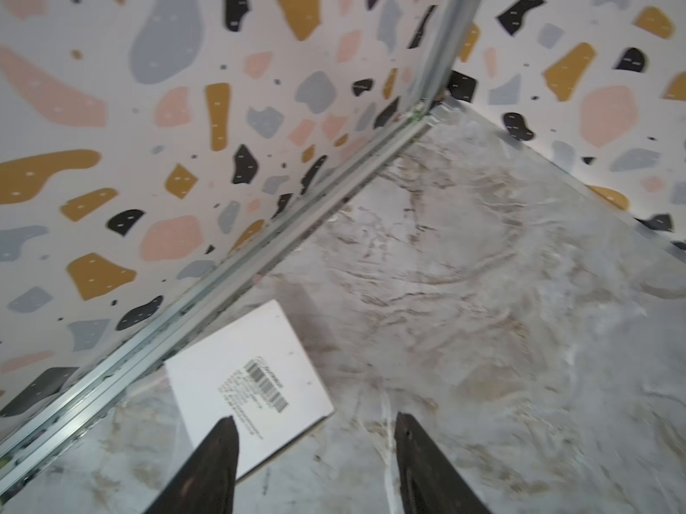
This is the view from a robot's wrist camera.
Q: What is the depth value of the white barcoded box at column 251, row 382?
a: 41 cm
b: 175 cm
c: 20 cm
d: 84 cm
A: c
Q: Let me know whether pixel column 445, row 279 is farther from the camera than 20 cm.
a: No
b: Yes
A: b
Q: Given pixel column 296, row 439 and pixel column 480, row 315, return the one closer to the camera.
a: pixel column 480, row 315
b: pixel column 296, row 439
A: b
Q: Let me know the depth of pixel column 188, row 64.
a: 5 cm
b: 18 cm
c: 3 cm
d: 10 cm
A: b
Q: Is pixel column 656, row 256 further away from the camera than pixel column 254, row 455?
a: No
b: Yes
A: b
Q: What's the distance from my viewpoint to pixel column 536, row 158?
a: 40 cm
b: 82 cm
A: a
